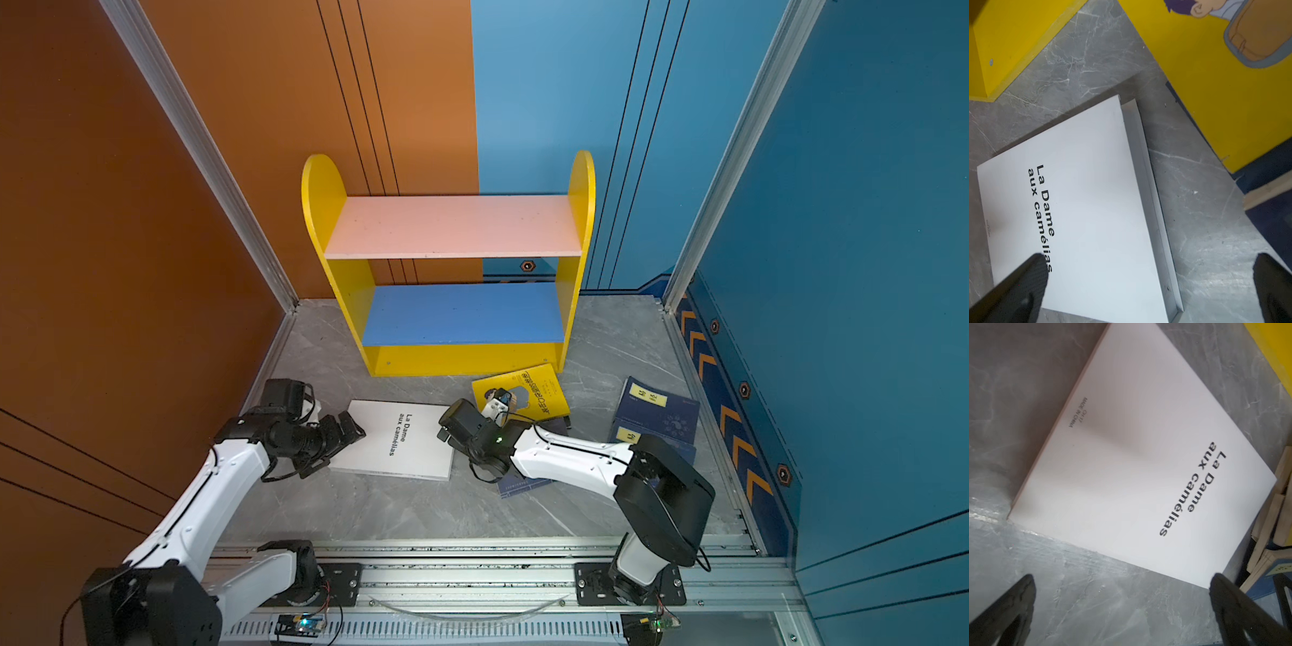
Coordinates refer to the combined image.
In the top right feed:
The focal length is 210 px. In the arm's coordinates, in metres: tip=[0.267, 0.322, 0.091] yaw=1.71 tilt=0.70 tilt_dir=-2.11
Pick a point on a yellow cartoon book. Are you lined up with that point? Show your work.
Yellow cartoon book: at (1279, 98)
Spot straight below the gripper: (1203, 208)
Offset right in the picture: about 0.048 m
Offset up in the picture: about 0.070 m
Picture right, in the arm's axes = (cos(yaw), sin(yaw)) = (cos(1.71), sin(1.71)) = (-0.139, 0.990)
Picture up, in the arm's axes = (-sin(yaw), cos(yaw)) = (-0.990, -0.139)
Move = offset right * picture right + offset up * picture up = 0.048 * (-0.139, 0.990) + 0.070 * (-0.990, -0.139) = (-0.076, 0.038) m
Goal = tip + move = (0.267, 0.322) + (-0.076, 0.038) = (0.191, 0.360) m
Length of the move = sqrt((-0.076)^2 + 0.038^2) = 0.085 m
Lined up (within 0.02 m)? 0.085 >= 0.02, so no
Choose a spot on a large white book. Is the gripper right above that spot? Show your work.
Large white book: at (1083, 215)
Spot straight below the gripper: (1203, 208)
Offset right in the picture: about -0.101 m
Offset up in the picture: about -0.015 m
Picture right, in the arm's axes = (cos(yaw), sin(yaw)) = (cos(1.71), sin(1.71)) = (-0.139, 0.990)
Picture up, in the arm's axes = (-sin(yaw), cos(yaw)) = (-0.990, -0.139)
Move = offset right * picture right + offset up * picture up = -0.101 * (-0.139, 0.990) + (-0.015) * (-0.990, -0.139) = (0.029, -0.098) m
Goal = tip + move = (0.267, 0.322) + (0.029, -0.098) = (0.296, 0.224) m
Length of the move = sqrt(0.029^2 + (-0.098)^2) = 0.102 m
Lined up (within 0.02 m)? 0.102 >= 0.02, so no
